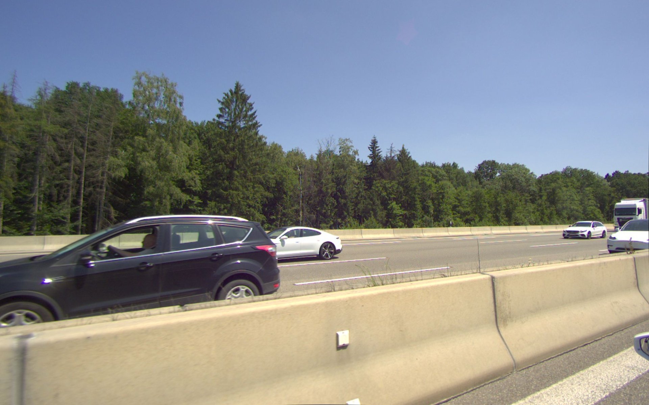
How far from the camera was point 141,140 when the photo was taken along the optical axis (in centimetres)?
3882

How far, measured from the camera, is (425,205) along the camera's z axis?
69343 mm

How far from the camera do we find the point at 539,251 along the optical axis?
15.3 m

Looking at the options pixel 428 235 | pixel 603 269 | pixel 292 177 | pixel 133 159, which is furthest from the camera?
pixel 292 177

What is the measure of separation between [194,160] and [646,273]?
4935 cm

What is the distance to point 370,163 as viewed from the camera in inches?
3024

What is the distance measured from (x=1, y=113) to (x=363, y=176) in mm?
60631

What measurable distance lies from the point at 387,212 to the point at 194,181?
36.5m

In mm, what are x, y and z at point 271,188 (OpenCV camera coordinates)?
(-10237, -2875, 61688)

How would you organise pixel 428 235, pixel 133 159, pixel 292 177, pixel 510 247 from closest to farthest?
pixel 510 247 → pixel 428 235 → pixel 133 159 → pixel 292 177

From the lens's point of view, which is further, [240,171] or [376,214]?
[376,214]

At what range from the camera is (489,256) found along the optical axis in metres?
13.3

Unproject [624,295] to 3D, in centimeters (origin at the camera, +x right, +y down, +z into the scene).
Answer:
(418, 123, 468)

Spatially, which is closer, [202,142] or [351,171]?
[202,142]

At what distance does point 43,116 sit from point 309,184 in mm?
33441

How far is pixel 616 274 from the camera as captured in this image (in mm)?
4716

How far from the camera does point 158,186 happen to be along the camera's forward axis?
3818 centimetres

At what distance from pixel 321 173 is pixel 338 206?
8.98 m

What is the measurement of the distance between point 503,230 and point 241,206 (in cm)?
3463

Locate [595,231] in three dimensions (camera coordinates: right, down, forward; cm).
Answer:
(2308, 218, 2859)

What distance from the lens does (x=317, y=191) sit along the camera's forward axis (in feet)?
187

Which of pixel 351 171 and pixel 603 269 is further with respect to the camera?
pixel 351 171

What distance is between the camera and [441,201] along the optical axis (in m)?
65.6
